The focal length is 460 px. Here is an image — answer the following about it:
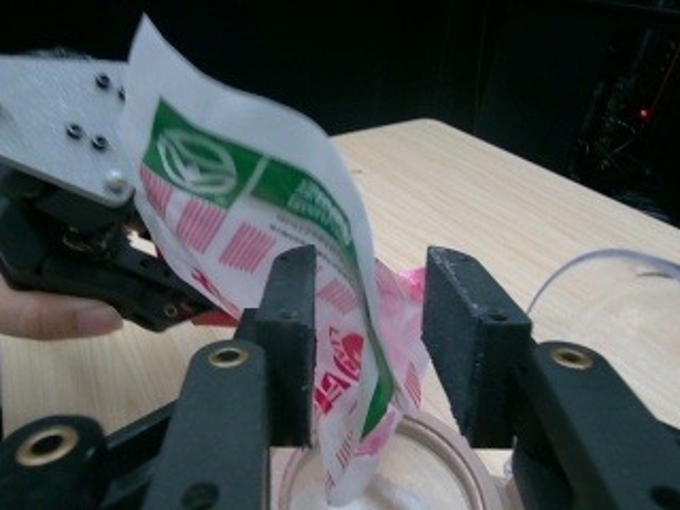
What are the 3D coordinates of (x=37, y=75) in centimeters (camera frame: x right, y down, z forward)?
(-8.6, -5.1, 12.8)

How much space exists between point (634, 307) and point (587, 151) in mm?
1820

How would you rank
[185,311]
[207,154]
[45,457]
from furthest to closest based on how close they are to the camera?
[185,311] → [207,154] → [45,457]

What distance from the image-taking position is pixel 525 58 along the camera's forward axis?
142.8 centimetres

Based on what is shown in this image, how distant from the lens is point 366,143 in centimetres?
63.6

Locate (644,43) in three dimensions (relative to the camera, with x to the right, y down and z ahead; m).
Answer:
(1.124, -0.780, 1.711)

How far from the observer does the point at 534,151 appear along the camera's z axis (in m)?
1.568

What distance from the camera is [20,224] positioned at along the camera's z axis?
15.8 cm

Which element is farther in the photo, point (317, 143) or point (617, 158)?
point (617, 158)

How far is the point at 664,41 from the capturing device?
168.4 centimetres

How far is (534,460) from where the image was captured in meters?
0.072

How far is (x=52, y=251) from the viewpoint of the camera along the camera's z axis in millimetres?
163

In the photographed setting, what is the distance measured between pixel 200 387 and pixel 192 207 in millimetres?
66

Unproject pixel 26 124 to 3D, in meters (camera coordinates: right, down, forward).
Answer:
(-0.085, -0.035, 0.122)

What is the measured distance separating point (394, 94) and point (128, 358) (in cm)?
155.1

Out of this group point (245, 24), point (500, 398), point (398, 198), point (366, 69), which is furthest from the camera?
point (366, 69)

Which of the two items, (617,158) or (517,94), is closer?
(517,94)

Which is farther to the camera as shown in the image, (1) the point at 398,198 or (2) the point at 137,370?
(1) the point at 398,198

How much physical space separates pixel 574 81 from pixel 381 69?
0.616 m

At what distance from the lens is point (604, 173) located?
1.819 metres

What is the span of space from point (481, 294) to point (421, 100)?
162.2cm

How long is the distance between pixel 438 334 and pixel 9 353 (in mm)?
333

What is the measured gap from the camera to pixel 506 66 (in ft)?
4.834
